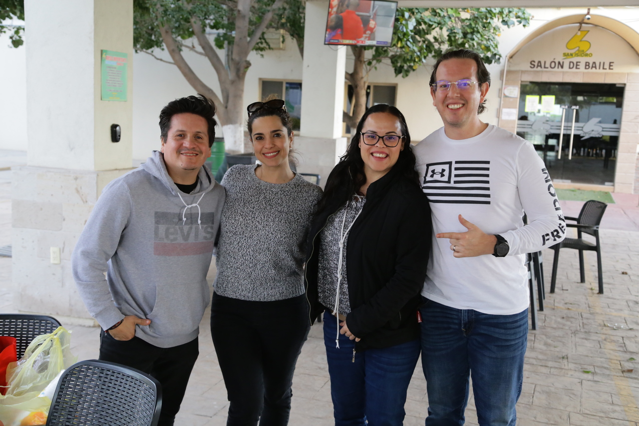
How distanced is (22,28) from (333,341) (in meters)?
9.36

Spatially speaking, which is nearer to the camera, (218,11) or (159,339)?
(159,339)

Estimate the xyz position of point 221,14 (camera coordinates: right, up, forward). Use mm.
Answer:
(-1847, 3751, 10594)

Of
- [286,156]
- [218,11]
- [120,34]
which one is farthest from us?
[218,11]

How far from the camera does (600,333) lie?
5.26 metres

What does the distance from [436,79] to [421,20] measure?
8150 millimetres

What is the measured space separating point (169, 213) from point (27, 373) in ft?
2.64

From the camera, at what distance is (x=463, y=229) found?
2264mm

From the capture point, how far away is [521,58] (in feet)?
47.3

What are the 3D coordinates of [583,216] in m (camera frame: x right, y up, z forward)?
(3.01, -0.04, 6.38)

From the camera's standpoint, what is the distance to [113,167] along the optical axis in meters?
4.79

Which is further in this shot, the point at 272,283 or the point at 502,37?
the point at 502,37

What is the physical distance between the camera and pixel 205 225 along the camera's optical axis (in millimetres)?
2471

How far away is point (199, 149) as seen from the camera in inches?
94.9

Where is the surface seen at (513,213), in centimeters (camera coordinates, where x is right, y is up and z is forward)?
(80, 0, 230)

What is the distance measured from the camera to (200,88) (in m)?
11.2

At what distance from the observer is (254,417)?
8.50ft

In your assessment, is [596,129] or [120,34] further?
[596,129]

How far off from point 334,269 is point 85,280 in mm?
1022

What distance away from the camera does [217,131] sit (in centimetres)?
1708

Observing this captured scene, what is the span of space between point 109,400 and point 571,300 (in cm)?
551

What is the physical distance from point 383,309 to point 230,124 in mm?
9092

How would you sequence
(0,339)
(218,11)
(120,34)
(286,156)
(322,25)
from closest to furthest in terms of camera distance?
(0,339) → (286,156) → (120,34) → (322,25) → (218,11)
